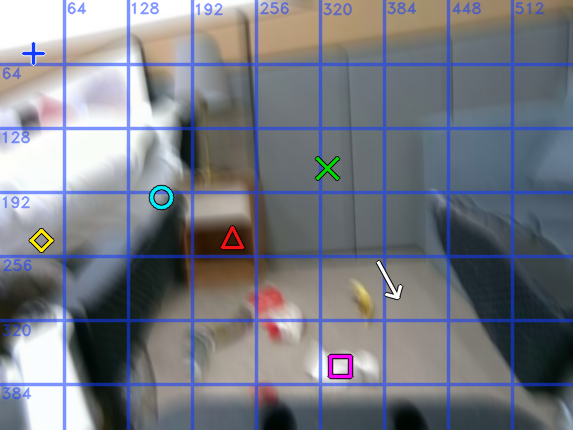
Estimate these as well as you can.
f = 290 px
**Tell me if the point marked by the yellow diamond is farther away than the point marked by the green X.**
no

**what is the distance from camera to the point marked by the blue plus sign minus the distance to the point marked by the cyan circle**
0.44 metres

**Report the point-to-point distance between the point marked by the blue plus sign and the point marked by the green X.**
1.93 metres

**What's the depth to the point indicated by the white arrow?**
1.23 metres

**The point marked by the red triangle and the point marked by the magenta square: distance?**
1.11 metres

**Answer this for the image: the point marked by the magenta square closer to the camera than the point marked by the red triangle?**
yes

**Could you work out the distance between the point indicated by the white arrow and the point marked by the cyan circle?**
1.12 metres

